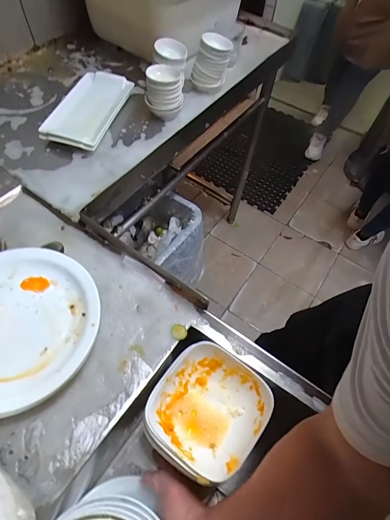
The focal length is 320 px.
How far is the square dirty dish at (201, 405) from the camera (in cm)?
45.6
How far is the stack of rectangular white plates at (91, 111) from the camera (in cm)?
71.3
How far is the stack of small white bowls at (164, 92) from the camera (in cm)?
71.9
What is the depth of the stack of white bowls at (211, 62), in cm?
77.6
